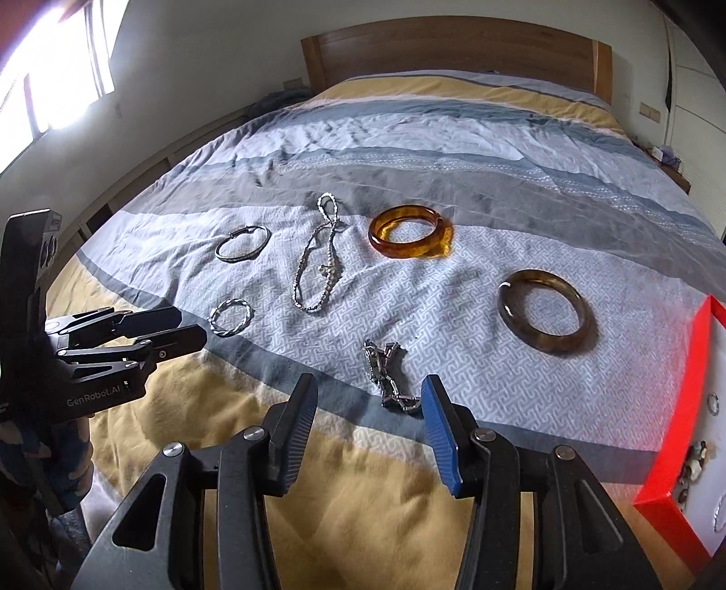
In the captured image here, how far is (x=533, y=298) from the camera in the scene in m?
0.185

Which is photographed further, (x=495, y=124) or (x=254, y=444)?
(x=495, y=124)

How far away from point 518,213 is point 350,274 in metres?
0.193

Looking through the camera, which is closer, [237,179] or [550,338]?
[550,338]

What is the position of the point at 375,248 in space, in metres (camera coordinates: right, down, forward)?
(0.006, -0.056, 0.256)

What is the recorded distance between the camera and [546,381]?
144 mm

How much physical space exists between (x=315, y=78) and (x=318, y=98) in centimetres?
53.7

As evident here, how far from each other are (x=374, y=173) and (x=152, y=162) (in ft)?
4.977

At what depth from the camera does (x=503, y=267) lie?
21.0cm

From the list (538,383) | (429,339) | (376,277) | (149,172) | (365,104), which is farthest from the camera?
(149,172)

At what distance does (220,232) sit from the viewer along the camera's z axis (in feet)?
1.075

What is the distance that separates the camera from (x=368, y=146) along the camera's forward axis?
0.472m

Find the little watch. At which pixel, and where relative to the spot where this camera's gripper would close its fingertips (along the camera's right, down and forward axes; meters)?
(373, 363), offset (0.001, -0.002, 0.049)

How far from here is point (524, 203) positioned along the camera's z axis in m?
0.273

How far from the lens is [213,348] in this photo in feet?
0.656

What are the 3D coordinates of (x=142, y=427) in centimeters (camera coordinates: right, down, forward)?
(-18.0, 9.3, 15.2)

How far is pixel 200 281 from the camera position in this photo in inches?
10.30

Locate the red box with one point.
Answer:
(681, 409)

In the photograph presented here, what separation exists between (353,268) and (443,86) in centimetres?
116.4
